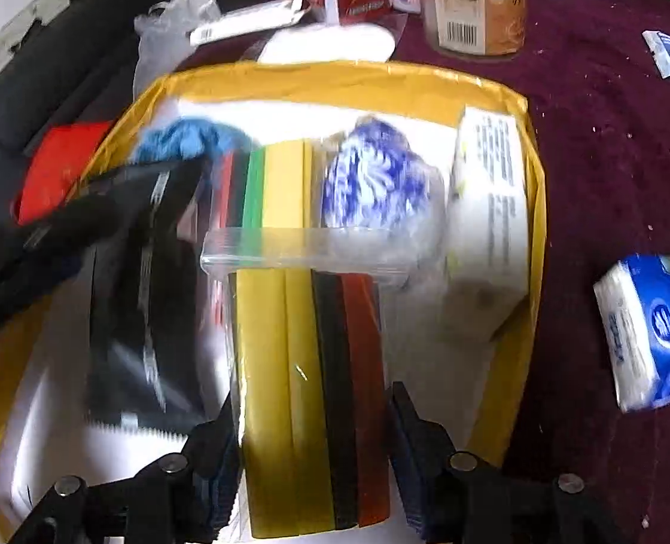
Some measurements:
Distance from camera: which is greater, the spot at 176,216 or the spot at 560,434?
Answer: The spot at 176,216.
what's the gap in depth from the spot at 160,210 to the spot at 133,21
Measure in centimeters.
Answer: 69.1 centimetres.
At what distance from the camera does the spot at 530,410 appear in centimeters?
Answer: 12.2 centimetres.
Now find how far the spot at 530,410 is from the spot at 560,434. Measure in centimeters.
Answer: 1.7 centimetres.
